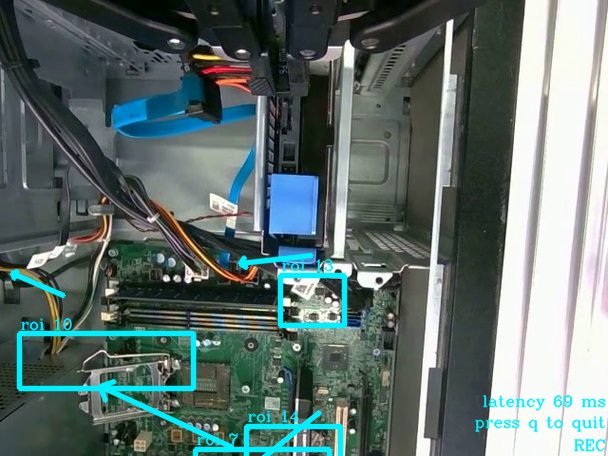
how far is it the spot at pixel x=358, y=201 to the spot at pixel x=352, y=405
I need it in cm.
16.9 cm
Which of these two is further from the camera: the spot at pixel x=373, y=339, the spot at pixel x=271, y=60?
the spot at pixel x=373, y=339
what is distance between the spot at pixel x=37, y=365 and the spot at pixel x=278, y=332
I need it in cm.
19.1 cm
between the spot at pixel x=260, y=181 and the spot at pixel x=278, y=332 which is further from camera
the spot at pixel x=278, y=332
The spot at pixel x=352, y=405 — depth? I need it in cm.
31.1 cm
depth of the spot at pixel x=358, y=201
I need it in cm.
31.7 cm
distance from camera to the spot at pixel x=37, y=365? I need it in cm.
29.2 cm
